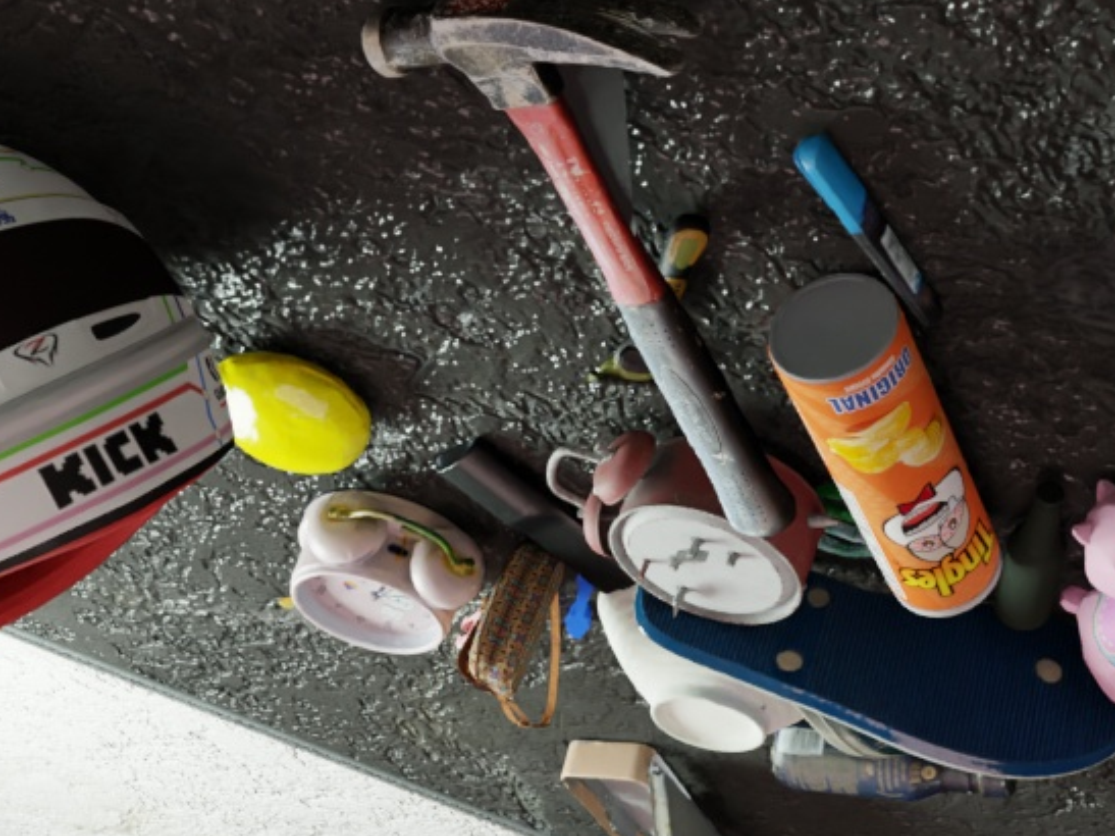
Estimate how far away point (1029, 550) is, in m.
0.981
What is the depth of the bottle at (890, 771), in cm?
123.9
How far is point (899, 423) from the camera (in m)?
0.890
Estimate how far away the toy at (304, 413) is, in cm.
105.0
